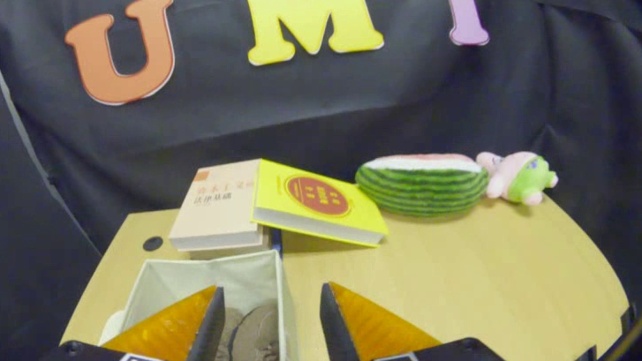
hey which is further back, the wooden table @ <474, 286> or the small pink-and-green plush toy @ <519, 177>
The small pink-and-green plush toy lies farther out.
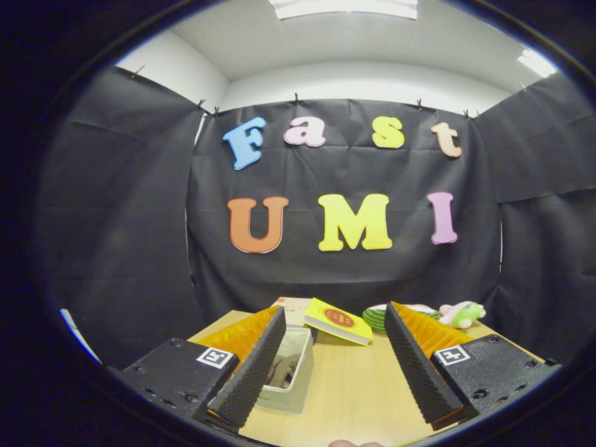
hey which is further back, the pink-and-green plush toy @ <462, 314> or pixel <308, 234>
Pixel <308, 234> lies farther out.
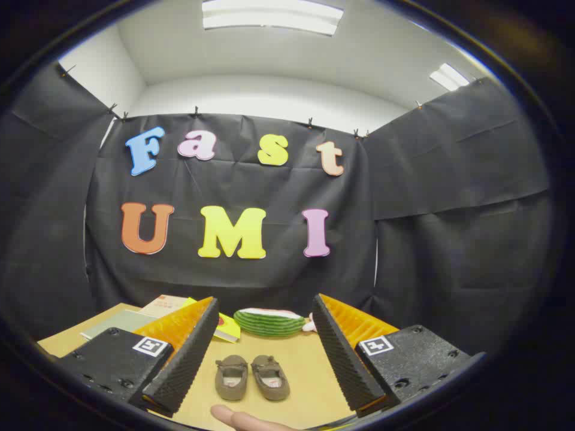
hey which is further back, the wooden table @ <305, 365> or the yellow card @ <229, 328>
The yellow card lies farther out.
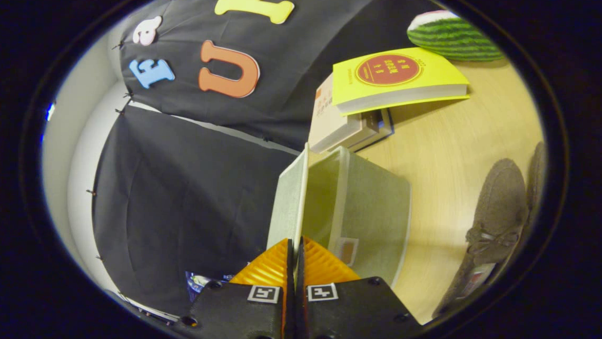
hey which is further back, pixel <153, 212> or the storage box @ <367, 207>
Pixel <153, 212> lies farther out.
